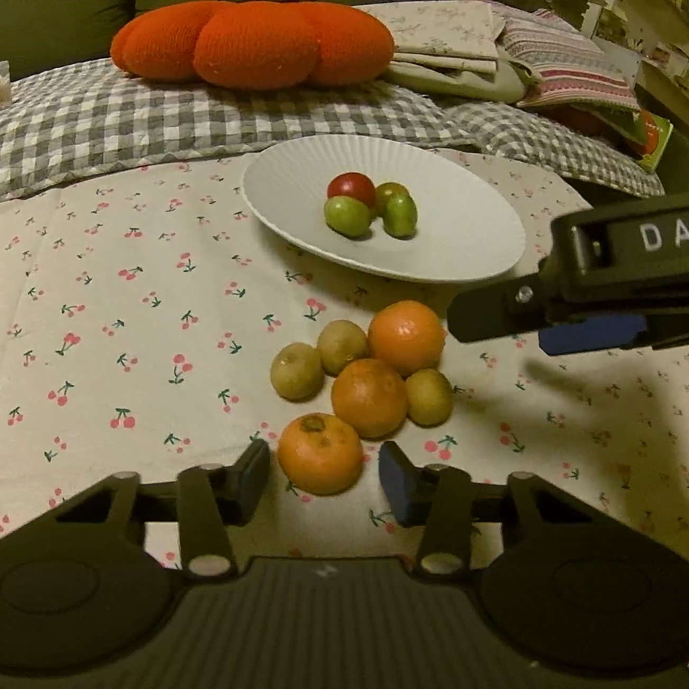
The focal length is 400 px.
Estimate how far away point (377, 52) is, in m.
0.35
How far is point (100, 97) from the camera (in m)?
0.31
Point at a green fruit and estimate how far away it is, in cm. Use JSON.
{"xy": [349, 216], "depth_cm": 26.2}
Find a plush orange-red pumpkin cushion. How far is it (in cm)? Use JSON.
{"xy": [257, 44], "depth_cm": 29.1}
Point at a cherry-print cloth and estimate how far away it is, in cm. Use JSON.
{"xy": [93, 328], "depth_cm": 20.8}
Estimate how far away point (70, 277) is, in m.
0.23
